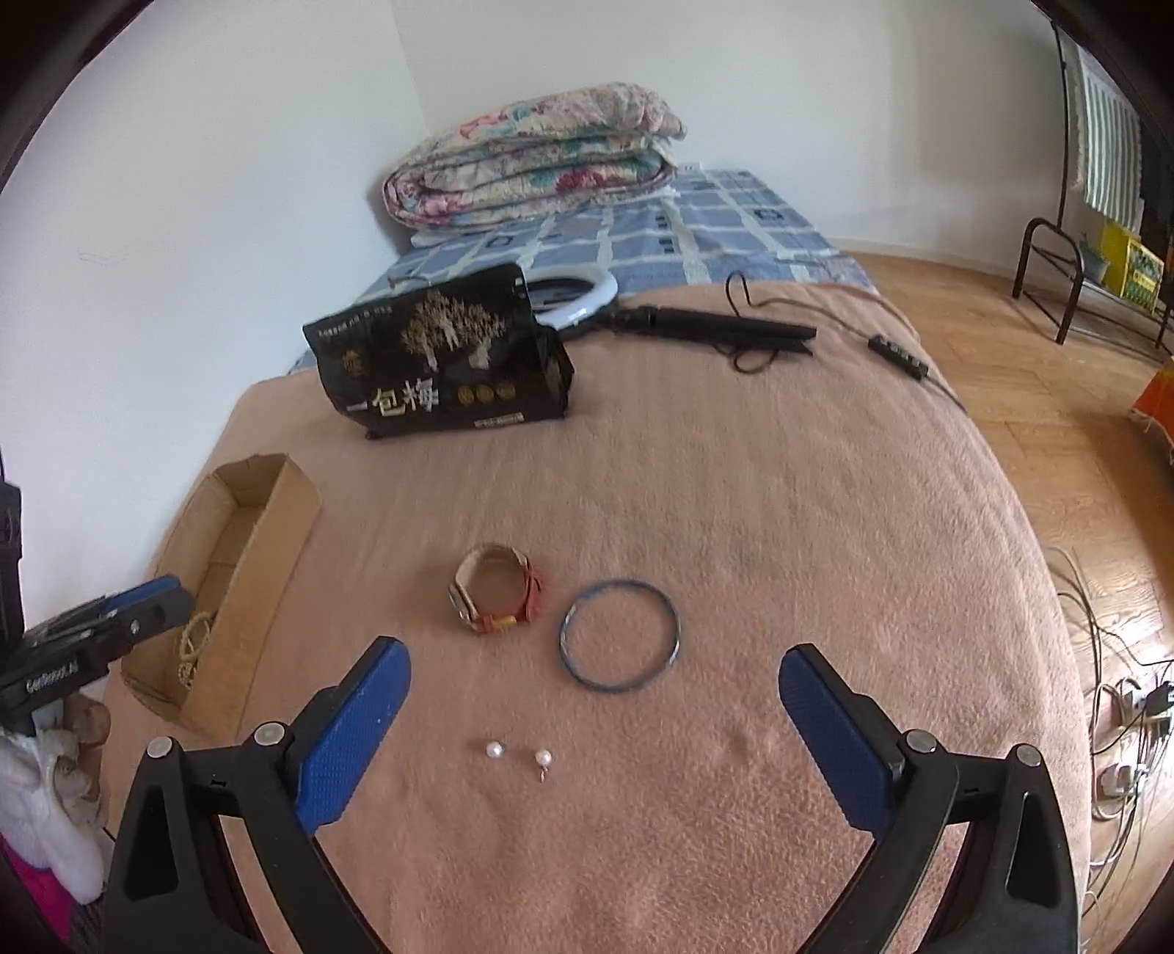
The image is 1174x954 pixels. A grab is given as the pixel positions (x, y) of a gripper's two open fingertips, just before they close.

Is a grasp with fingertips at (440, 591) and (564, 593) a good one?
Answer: Yes

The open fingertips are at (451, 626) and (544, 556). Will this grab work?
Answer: Yes

